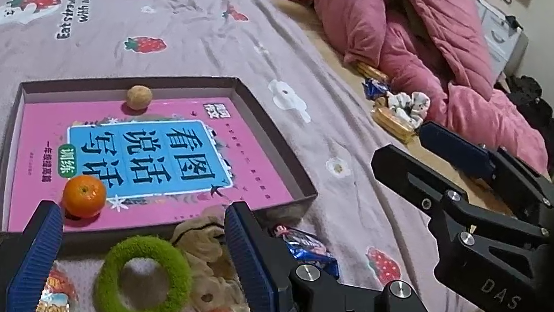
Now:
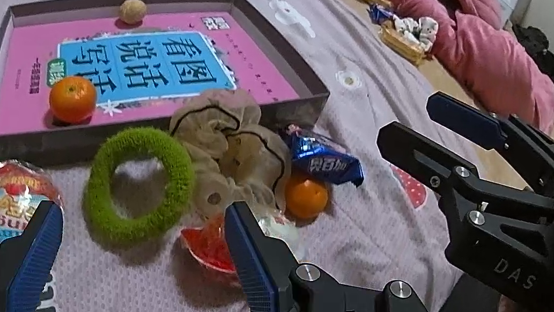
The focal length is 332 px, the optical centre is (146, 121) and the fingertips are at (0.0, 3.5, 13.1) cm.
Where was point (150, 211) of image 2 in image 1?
[153, 308]
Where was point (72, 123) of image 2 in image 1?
[83, 219]
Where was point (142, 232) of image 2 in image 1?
out of view
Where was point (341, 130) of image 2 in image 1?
[326, 225]
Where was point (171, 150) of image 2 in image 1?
[173, 261]
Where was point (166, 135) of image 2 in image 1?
[169, 245]
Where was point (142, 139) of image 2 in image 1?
[149, 249]
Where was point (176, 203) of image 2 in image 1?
[176, 305]
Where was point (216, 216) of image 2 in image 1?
[208, 311]
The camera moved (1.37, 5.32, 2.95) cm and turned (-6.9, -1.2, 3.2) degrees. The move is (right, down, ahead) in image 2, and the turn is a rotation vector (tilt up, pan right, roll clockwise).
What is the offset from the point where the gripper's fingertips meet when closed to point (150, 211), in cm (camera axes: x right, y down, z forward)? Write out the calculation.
In image 1: (153, 308)
Lens distortion: too large to triangulate
Estimated depth ≈ 19.4 cm
Right of the camera ≈ 0.3 cm
Down from the camera ≈ 5.4 cm
Offset = (right, down, depth) - fingertips = (0.3, 5.4, 19.4) - (0.0, 3.5, 13.1) = (0.3, 1.9, 6.3) cm
Between the fingers? no
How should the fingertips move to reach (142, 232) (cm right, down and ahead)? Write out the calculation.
In image 1: out of view, so can't triangulate
Estimated depth ≈ 19.0 cm
Right of the camera ≈ -0.3 cm
Down from the camera ≈ 6.6 cm
Offset = (right, down, depth) - fingertips = (-0.3, 6.6, 19.0) - (0.0, 3.5, 13.1) = (-0.3, 3.1, 5.9) cm
Between the fingers? no
